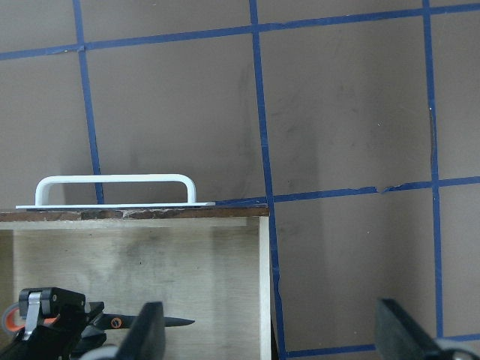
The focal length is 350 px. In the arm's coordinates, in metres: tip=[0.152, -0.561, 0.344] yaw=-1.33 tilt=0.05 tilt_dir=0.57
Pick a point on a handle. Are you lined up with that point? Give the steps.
Handle: pixel (42, 191)
Spot straight below the gripper: (256, 224)
Gap right in the image ≈ -0.227 m
Gap up in the image ≈ 0.041 m
Image right, in the arm's axes = (cos(yaw), sin(yaw)) = (cos(-1.33), sin(-1.33)) = (0.238, -0.971)
Image up, in the arm's axes = (-sin(yaw), cos(yaw)) = (0.971, 0.238)
Move = gap right * image right + gap up * image up = -0.227 * (0.238, -0.971) + 0.041 * (0.971, 0.238) = (-0.014, 0.230) m
Target = tip + move = (0.152, -0.561) + (-0.014, 0.230) = (0.138, -0.331) m
Distance to move = sqrt((-0.014)^2 + 0.230^2) = 0.230 m
Lined up (within 0.02 m)? 0.230 >= 0.02, so no
